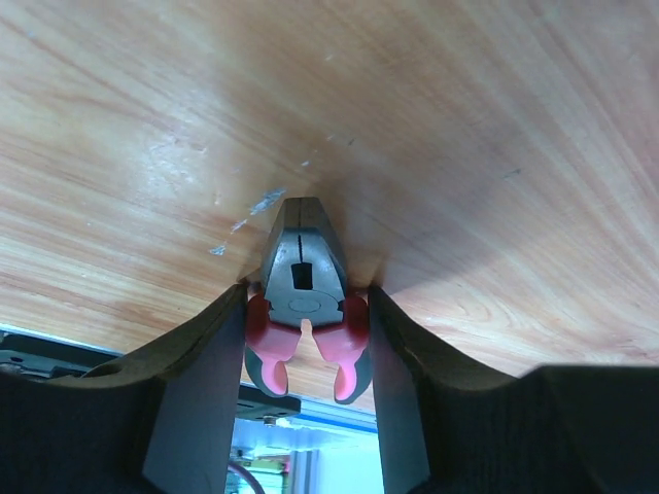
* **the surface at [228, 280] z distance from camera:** 0.145 m.
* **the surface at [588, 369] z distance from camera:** 0.034 m.
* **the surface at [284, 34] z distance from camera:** 0.067 m.
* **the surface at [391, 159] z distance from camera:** 0.090 m.
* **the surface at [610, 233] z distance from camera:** 0.108 m.
